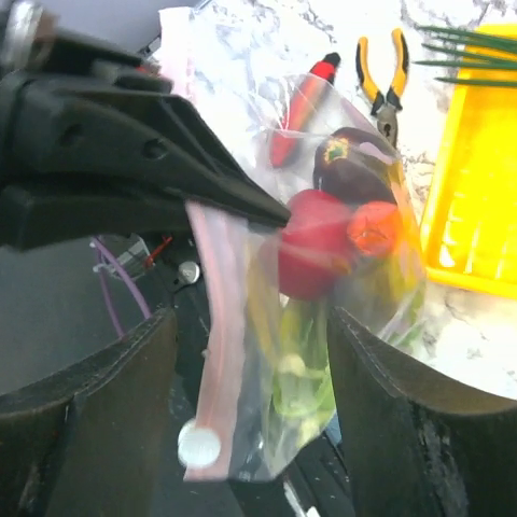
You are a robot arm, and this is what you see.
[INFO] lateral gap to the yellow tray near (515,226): 249 millimetres right
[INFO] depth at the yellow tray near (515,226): 409 millimetres
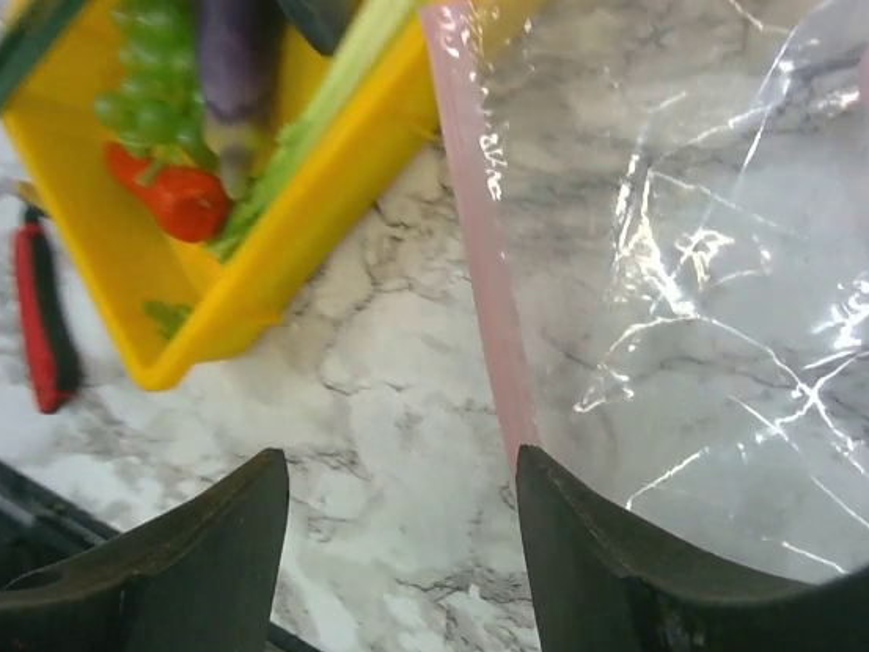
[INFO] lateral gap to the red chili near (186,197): 110 millimetres left
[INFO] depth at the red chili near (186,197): 303 millimetres
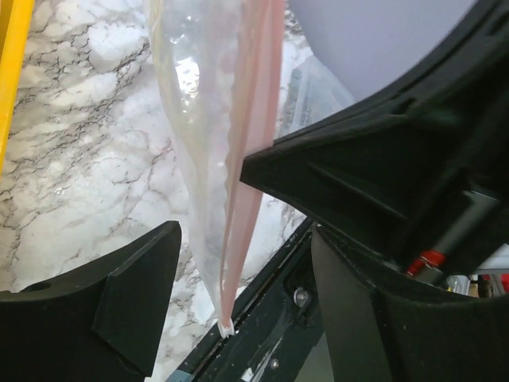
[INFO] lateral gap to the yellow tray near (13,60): 173 millimetres left
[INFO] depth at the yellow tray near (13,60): 228 millimetres
